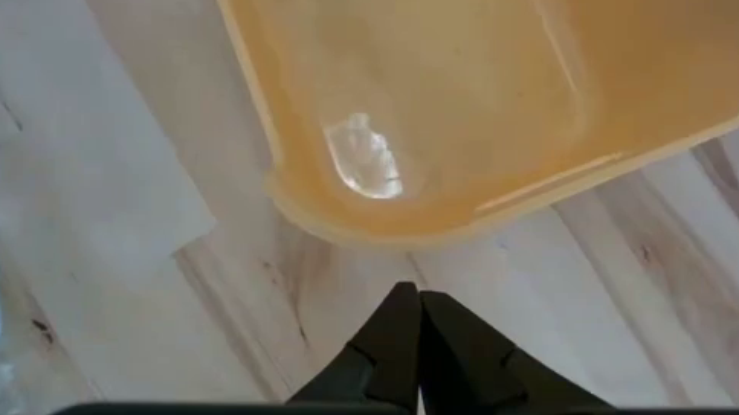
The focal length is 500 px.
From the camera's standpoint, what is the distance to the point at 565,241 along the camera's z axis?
0.194 meters

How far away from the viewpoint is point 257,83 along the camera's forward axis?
0.184 m

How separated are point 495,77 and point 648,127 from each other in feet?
0.200

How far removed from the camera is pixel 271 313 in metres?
0.183

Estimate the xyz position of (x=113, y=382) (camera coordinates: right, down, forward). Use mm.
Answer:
(-92, 63, 176)

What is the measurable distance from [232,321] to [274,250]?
3.0 cm

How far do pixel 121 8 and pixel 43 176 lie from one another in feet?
0.236

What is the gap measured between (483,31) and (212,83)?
110 millimetres

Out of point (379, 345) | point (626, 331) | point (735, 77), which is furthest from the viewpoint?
point (626, 331)

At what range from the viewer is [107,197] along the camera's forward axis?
0.186 meters

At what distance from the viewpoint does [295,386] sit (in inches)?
7.09

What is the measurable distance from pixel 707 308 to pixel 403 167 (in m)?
0.133

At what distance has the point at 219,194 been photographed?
0.189 m

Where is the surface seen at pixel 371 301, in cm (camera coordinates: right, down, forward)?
(0.1, 3.5, 18.6)

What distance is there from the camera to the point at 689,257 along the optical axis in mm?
196

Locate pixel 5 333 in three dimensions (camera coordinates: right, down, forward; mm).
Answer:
(-131, 45, 177)

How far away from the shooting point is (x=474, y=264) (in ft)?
0.626

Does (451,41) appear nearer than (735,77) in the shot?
No

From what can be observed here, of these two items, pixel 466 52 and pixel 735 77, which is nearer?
pixel 735 77

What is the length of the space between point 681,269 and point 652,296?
0.66 inches

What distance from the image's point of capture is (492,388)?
62 mm

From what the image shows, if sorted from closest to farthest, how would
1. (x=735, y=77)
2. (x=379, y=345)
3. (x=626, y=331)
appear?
(x=379, y=345) < (x=735, y=77) < (x=626, y=331)
